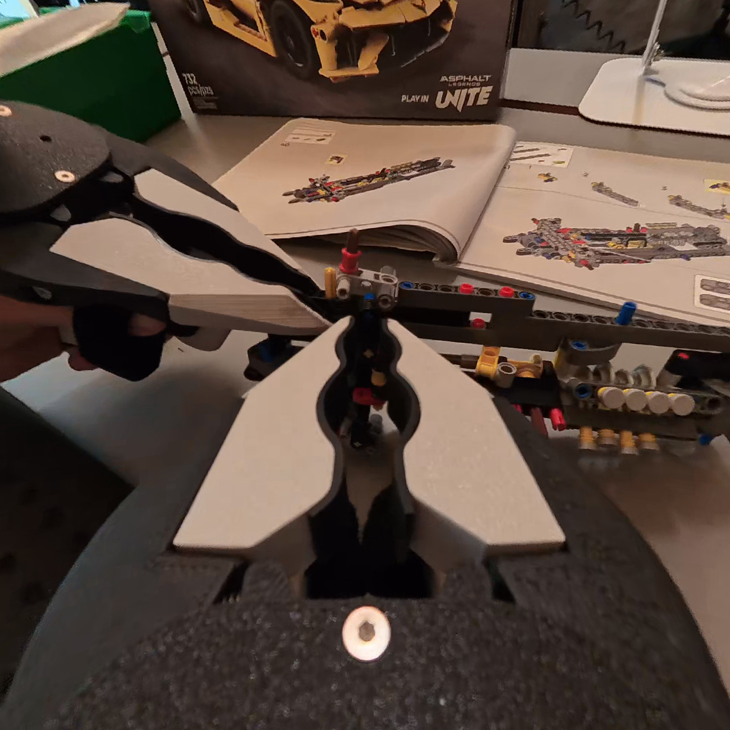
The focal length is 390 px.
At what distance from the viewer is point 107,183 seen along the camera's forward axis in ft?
0.528

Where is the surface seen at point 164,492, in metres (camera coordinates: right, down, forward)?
(-0.037, 0.024, 0.073)

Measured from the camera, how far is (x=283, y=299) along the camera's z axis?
0.158 metres

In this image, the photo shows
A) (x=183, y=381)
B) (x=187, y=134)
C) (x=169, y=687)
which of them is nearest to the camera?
(x=169, y=687)

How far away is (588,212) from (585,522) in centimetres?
30.5

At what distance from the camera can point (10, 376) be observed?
208 millimetres

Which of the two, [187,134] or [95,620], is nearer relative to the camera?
[95,620]

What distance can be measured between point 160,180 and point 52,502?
160mm

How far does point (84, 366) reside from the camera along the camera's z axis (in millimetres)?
208

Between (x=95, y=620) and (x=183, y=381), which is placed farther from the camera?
(x=183, y=381)

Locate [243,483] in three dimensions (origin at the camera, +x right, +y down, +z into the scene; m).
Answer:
(-0.023, 0.023, 0.075)

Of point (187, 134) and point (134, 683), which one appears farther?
point (187, 134)

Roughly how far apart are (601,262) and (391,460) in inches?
7.94

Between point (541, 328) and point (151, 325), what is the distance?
15.6 centimetres

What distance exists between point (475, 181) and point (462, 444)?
0.947 feet

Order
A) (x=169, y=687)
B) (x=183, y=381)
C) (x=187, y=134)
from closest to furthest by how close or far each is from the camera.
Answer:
1. (x=169, y=687)
2. (x=183, y=381)
3. (x=187, y=134)

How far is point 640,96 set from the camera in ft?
1.307

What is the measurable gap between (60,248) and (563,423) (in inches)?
7.77

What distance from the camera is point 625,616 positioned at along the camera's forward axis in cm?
5.4

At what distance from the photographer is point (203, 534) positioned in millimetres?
66

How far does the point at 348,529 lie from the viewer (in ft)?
0.610

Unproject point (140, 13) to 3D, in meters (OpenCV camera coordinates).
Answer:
(-0.248, -0.388, 0.439)

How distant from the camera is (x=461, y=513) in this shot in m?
0.068
